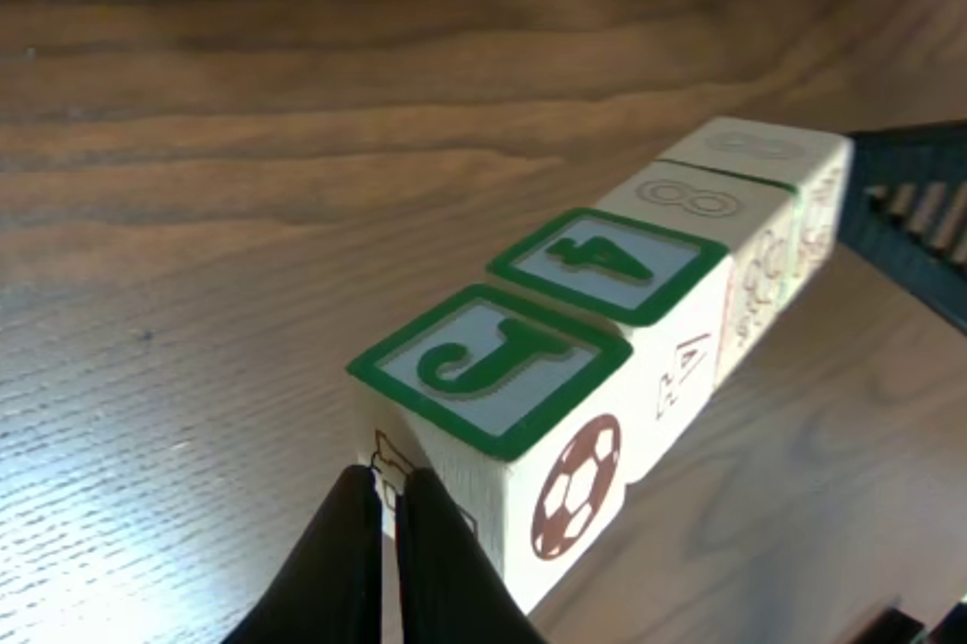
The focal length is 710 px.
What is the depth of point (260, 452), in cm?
22.3
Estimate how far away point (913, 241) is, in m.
0.150
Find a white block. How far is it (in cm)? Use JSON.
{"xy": [714, 206], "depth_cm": 12.6}
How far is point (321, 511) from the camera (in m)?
0.079
